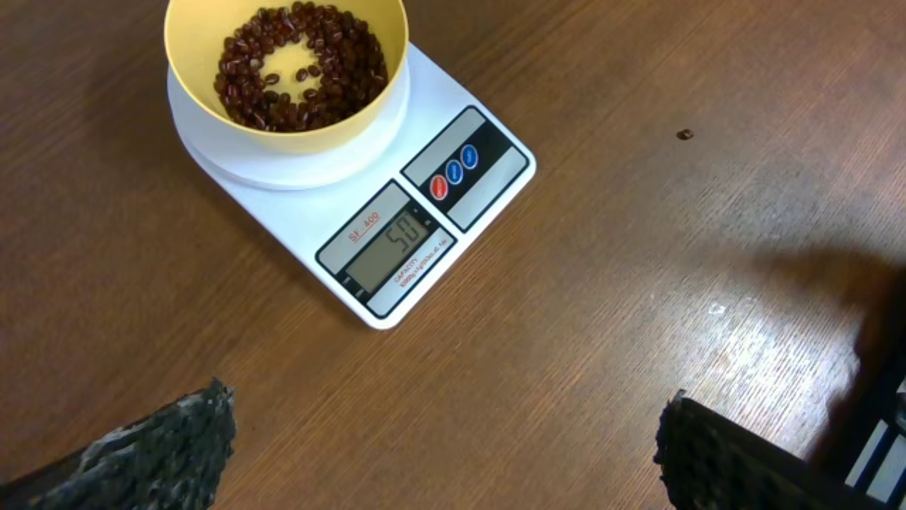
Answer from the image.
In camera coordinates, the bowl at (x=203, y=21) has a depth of 24 cm.
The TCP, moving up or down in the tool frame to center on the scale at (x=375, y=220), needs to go 3 cm down.
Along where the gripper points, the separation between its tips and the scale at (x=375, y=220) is 19 cm.
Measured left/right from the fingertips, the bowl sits 13 cm left.
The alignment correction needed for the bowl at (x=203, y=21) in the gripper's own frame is 13 cm left and 8 cm up.
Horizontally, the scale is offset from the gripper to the left.
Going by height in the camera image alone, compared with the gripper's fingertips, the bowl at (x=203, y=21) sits higher.
